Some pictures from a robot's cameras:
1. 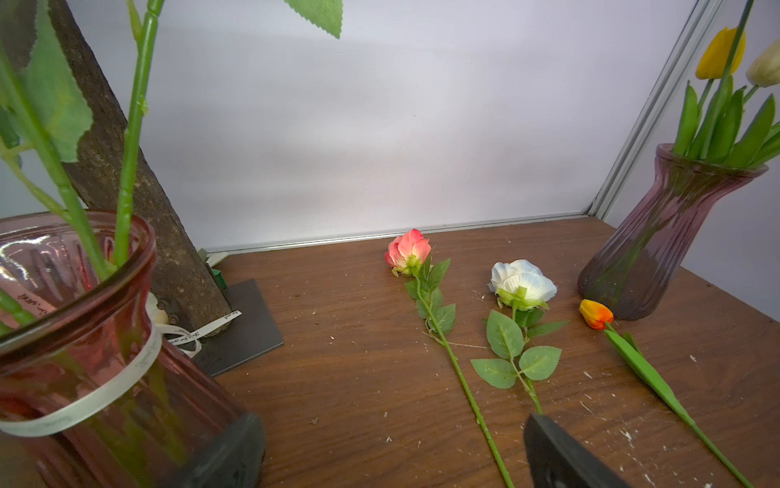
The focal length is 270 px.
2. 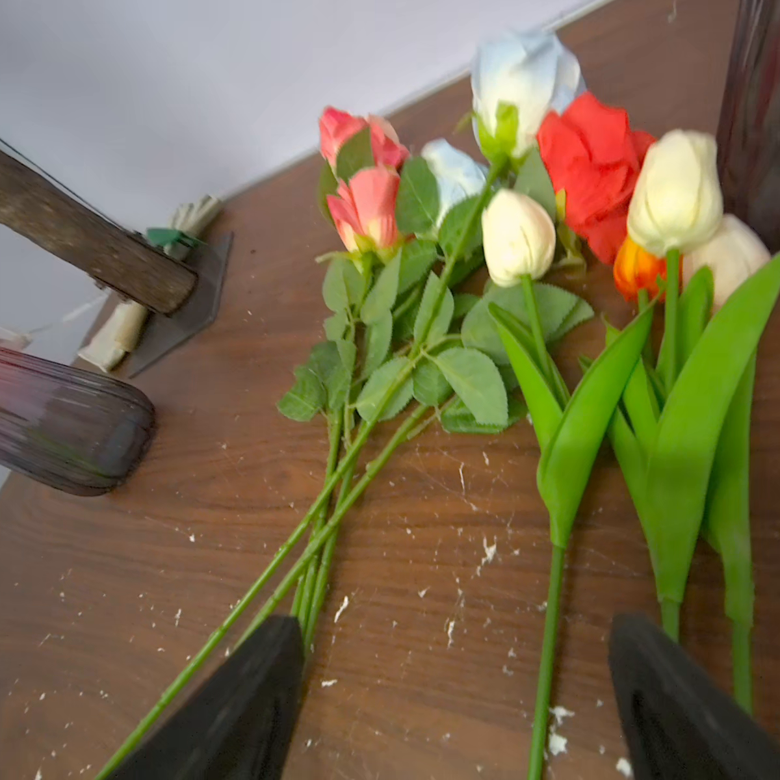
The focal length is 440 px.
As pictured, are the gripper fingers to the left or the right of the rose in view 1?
left
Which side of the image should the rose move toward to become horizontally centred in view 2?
left
